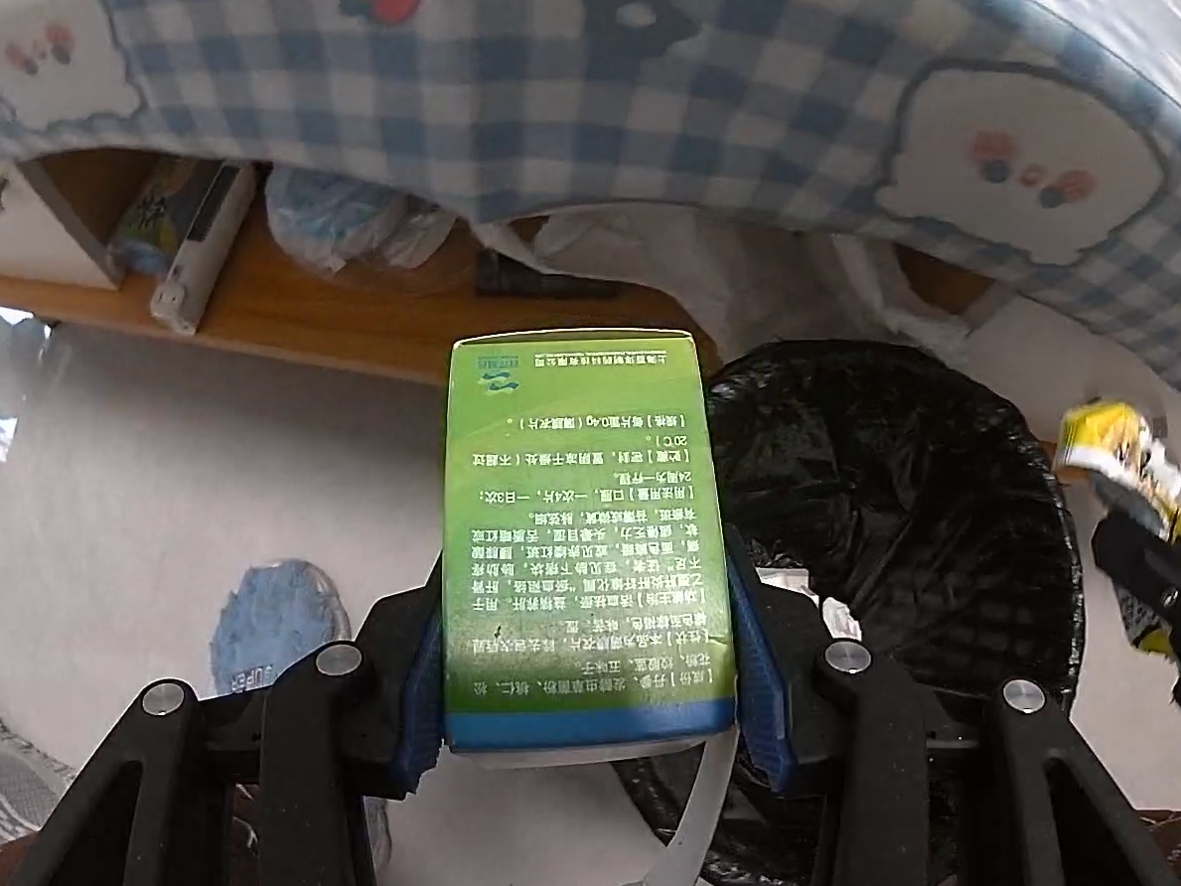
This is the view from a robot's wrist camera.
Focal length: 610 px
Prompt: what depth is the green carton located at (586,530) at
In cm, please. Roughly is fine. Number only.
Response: 10

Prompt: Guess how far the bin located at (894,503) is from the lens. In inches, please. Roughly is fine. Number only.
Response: 14

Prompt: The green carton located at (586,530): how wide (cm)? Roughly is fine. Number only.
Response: 5

